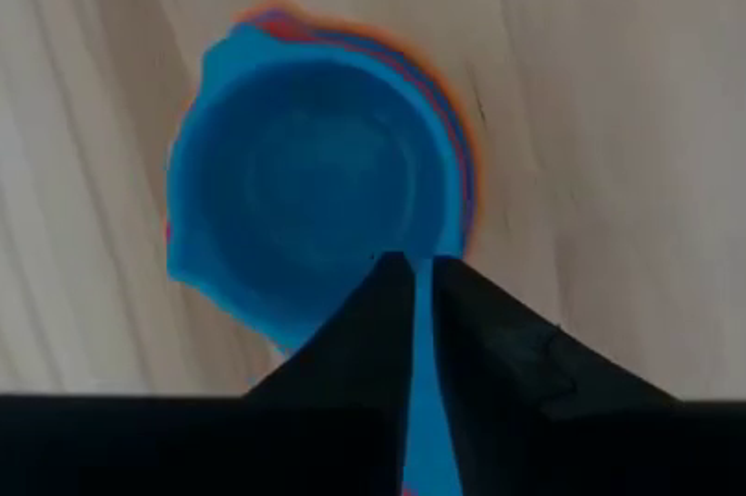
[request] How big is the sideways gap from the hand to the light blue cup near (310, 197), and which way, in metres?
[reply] Should be 0.028 metres to the left.
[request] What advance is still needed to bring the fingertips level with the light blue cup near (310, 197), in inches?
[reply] 2.1 inches along the approach axis.
